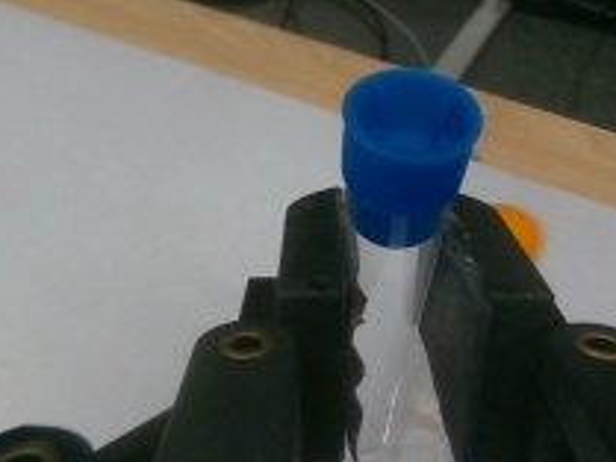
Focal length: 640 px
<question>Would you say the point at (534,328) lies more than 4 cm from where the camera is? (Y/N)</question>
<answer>Y</answer>
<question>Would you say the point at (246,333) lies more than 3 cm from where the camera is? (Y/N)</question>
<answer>Y</answer>
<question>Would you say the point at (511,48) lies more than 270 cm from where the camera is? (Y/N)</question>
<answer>N</answer>
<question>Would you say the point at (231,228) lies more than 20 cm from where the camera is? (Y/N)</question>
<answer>Y</answer>
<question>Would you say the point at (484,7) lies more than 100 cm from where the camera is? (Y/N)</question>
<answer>Y</answer>
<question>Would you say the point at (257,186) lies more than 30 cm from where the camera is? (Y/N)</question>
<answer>Y</answer>
